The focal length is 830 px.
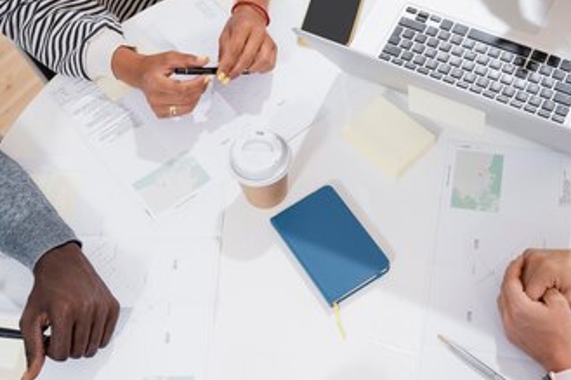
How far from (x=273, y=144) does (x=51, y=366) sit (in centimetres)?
42

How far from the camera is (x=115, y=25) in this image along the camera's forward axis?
135 cm

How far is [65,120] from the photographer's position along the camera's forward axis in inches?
51.4

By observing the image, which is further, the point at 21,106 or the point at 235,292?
the point at 21,106

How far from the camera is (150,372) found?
1.10 meters

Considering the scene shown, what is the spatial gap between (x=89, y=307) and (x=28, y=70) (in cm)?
136

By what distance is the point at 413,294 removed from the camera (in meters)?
1.11

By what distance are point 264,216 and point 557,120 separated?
1.39ft

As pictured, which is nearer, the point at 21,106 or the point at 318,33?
the point at 318,33

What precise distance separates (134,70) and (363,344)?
54cm

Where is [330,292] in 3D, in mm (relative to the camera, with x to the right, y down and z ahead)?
(61, 138, 1112)

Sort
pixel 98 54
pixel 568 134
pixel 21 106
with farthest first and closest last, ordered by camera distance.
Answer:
pixel 21 106 → pixel 98 54 → pixel 568 134

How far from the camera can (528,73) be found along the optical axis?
1.12 meters

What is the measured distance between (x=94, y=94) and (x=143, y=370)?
1.52ft

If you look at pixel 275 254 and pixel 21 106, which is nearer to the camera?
pixel 275 254

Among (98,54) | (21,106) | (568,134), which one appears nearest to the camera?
(568,134)

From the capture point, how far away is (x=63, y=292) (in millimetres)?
1098

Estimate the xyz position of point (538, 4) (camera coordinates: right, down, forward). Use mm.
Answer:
(362, -265, 1182)

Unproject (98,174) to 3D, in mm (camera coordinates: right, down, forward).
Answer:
(-279, -23, 1253)

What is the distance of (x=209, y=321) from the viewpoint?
1.12 metres

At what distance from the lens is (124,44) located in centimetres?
132

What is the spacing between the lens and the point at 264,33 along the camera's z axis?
4.19ft

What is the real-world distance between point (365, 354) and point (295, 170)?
29 centimetres
